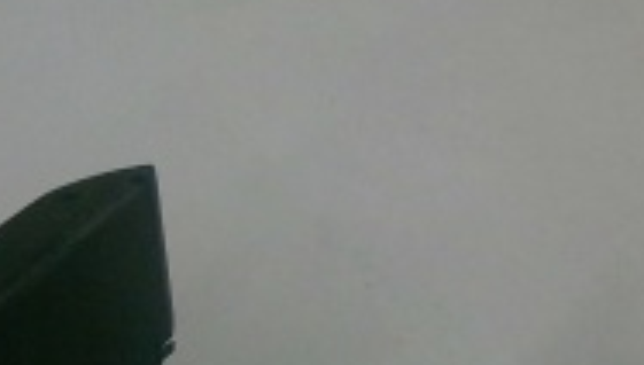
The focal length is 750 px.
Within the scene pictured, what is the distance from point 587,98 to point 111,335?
0.208 metres

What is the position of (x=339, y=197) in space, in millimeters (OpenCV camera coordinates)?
(6, 4, 207)

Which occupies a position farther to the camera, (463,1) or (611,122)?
(463,1)

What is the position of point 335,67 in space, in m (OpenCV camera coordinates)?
(0.005, -0.038, 0.247)

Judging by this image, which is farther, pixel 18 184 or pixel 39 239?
pixel 18 184

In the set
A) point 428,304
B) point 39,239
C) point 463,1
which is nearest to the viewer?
point 39,239

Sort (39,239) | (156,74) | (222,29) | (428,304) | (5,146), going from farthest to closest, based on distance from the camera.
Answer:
(222,29) > (156,74) > (5,146) > (428,304) > (39,239)

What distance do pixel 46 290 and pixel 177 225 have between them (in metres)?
0.122

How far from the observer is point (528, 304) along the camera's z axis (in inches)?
7.35

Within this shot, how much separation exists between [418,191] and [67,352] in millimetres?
144

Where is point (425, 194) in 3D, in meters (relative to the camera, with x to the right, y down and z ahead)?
(0.030, 0.003, 0.211)

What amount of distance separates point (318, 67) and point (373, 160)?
44 mm

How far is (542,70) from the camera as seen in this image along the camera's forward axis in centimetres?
26.0

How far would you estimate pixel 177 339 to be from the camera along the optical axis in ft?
0.567

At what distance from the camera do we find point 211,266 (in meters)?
0.188

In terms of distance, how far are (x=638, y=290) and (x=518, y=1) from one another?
0.142 meters

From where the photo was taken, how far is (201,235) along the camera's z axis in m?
0.194

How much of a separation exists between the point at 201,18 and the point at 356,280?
11.6cm

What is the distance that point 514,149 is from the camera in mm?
229

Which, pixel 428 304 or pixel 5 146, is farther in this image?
pixel 5 146

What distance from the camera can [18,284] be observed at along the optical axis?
2.81 inches

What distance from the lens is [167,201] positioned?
20.1 cm

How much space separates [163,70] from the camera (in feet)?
0.776
